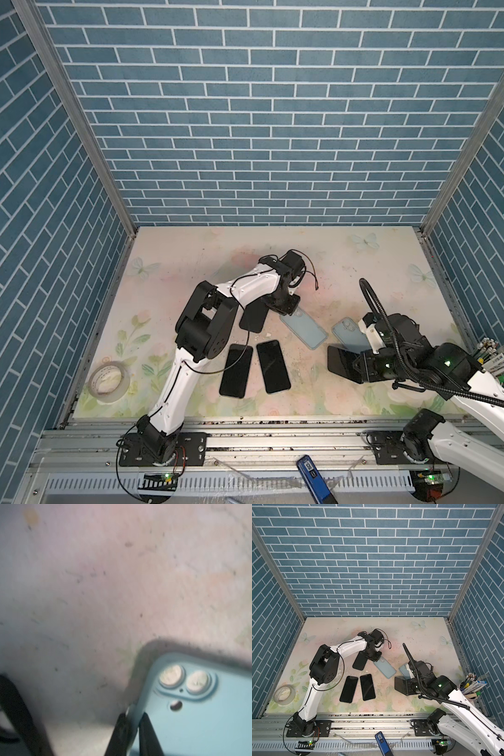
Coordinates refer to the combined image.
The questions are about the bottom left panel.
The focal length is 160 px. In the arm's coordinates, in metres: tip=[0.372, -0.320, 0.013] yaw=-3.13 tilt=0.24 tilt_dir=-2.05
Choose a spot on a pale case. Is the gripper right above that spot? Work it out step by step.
Pale case: pixel (240, 720)
Going straight down, the gripper lands at: (130, 719)
Error right in the picture ~ 0.074 m
Error up in the picture ~ -0.008 m
Picture right, in the arm's axes = (cos(yaw), sin(yaw)) = (cos(-3.13), sin(-3.13)) = (-1.000, -0.012)
Picture up, in the arm's axes = (-sin(yaw), cos(yaw)) = (0.012, -1.000)
Move = error right * picture right + error up * picture up = 0.074 * (-1.000, -0.012) + (-0.008) * (0.012, -1.000) = (-0.074, 0.007) m
Goal = tip + move = (0.372, -0.320) + (-0.074, 0.007) = (0.298, -0.313) m
Distance to move = sqrt((-0.074)**2 + 0.007**2) = 0.074 m
Lined up (within 0.02 m)? 0.074 >= 0.02, so no
